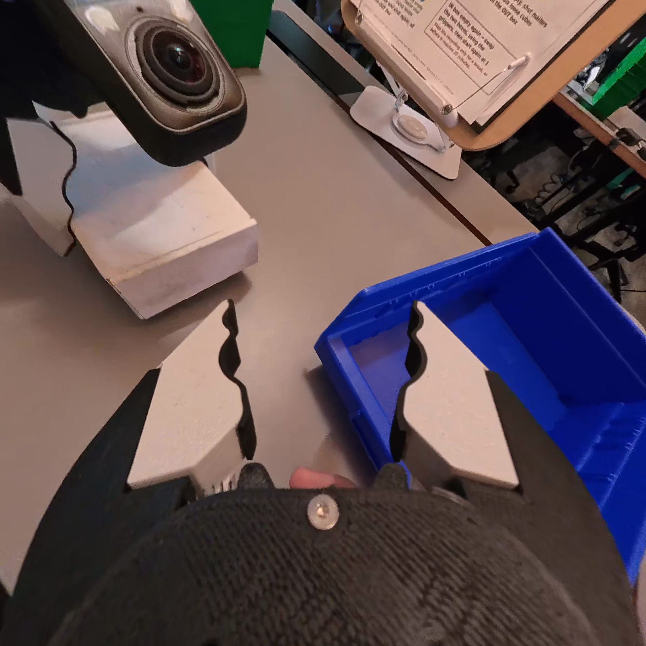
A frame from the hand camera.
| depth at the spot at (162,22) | 0.084 m |
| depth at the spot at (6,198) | 0.225 m |
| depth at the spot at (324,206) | 0.352 m |
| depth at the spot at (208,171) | 0.217 m |
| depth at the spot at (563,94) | 1.097 m |
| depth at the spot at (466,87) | 0.346 m |
